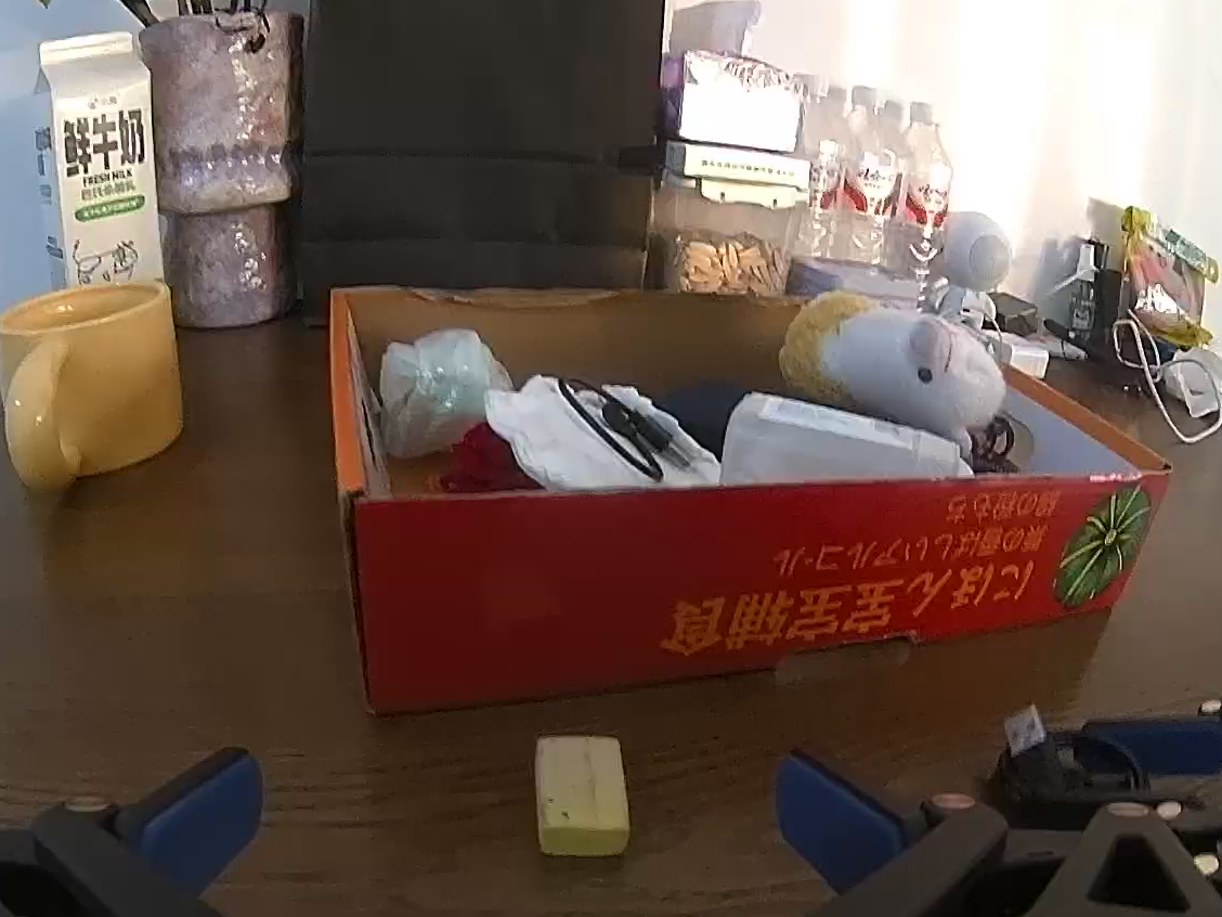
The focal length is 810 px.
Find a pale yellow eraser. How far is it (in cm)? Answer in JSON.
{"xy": [577, 773], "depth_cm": 20.1}
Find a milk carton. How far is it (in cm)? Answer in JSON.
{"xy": [95, 93], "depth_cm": 41.6}
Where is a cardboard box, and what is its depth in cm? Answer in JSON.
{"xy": [481, 597], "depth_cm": 21.3}
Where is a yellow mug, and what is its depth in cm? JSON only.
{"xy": [83, 358], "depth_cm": 32.3}
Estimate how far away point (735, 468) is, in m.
0.288
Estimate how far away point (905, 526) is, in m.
0.232
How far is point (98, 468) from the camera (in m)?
0.356
